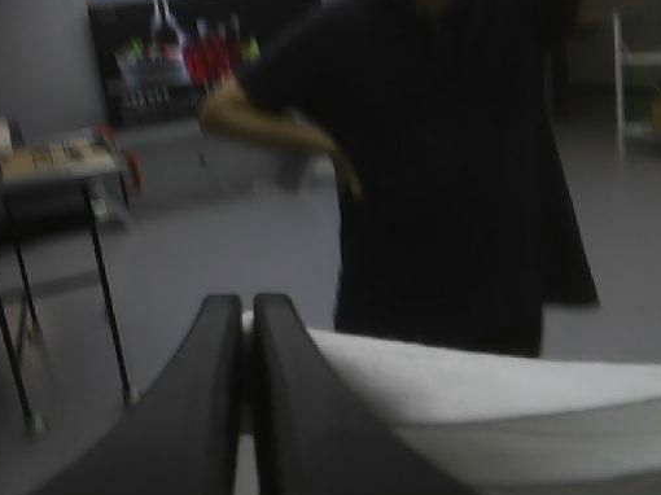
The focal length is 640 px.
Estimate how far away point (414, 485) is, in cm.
6.2
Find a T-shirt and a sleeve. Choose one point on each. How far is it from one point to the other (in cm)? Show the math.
T-shirt: pixel (433, 104), depth ~ 90.9 cm
Sleeve: pixel (289, 78), depth ~ 96.2 cm
Offset across the image ~ 20.5 cm
Depth offset = 96.2 - 90.9 = 5.3 cm
Total distance = sqrt(offset across the image**2 + depth offset**2) = sqrt(20.5**2 + 5.3**2) = 21.2 cm
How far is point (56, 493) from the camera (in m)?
0.061
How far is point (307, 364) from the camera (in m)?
0.089
